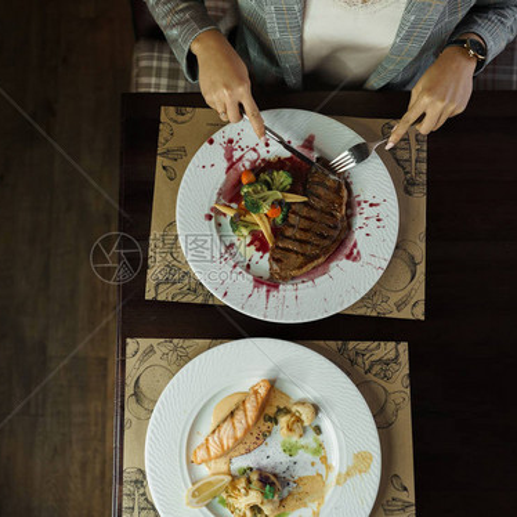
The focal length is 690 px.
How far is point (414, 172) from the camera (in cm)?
99.1
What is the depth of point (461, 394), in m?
0.94
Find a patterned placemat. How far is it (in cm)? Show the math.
Pixel: (397, 162)
Edges: (154, 201), (425, 231)
Size in the image = √((425 - 154)² + (231 - 201)²) = 273 px
Real size ≈ 38.6 cm
Depth = focal length × real size / size in the image = 690 × 38.6 / 273 = 97.6 cm
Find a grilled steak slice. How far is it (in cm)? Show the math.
Pixel: (311, 228)
Edges: (281, 281), (337, 181)
Size in the image = √((337 - 281)² + (281 - 181)²) = 115 px
Real size ≈ 15.7 cm
Depth = focal length × real size / size in the image = 690 × 15.7 / 115 = 94.2 cm
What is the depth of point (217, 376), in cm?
92.5
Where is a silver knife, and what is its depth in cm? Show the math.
Pixel: (295, 151)
Edges: (242, 114), (340, 180)
Size in the image = √((340 - 242)² + (180 - 114)²) = 118 px
Real size ≈ 16.4 cm
Depth = focal length × real size / size in the image = 690 × 16.4 / 118 = 95.9 cm
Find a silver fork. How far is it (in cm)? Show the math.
Pixel: (354, 155)
Edges: (331, 169), (387, 138)
Size in the image = √((387 - 331)² + (169 - 138)²) = 64 px
Real size ≈ 8.8 cm
Depth = focal length × real size / size in the image = 690 × 8.8 / 64 = 94.9 cm
